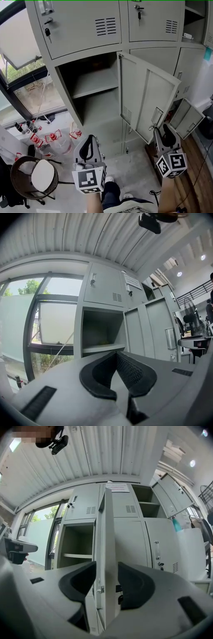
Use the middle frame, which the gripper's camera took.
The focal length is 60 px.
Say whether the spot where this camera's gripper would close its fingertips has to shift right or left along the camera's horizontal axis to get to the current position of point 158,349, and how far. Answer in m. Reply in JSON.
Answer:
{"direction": "right", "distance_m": 0.205}

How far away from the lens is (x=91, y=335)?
67.0cm

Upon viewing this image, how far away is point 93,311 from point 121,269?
152.4cm

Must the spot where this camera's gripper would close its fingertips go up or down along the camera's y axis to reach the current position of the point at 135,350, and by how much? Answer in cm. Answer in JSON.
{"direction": "down", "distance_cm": 12.1}

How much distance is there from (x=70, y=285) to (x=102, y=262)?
83.5 cm

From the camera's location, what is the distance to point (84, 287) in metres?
0.358

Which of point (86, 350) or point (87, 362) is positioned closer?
point (87, 362)

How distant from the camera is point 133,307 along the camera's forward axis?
0.442 metres

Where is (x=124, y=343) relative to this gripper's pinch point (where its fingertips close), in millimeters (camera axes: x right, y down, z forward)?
(90, 103, 275)

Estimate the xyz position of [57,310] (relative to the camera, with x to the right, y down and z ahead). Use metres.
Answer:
(-0.891, -0.154, 1.032)

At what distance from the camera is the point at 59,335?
39.79 inches

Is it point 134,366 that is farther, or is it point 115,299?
point 115,299

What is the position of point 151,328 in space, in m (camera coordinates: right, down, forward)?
(0.212, 0.044, 0.254)

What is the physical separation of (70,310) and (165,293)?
152.0cm

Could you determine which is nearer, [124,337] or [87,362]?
[87,362]

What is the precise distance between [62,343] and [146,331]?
1.305m

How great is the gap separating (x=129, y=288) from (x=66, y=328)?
1.144 meters

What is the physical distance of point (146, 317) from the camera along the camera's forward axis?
274mm

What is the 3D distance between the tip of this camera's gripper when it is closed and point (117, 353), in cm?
1.4

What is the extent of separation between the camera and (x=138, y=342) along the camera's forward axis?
29.4 centimetres

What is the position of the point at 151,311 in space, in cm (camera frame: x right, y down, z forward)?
(22.3, -4.0, 26.4)

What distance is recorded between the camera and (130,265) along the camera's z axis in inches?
50.53

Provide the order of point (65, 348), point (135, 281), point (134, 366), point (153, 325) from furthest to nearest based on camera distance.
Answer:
1. point (65, 348)
2. point (135, 281)
3. point (153, 325)
4. point (134, 366)

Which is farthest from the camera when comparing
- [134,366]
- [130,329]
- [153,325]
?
[130,329]

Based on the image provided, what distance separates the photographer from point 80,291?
1.116 feet

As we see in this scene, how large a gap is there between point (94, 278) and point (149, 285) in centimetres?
236.5

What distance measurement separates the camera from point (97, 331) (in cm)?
70.0
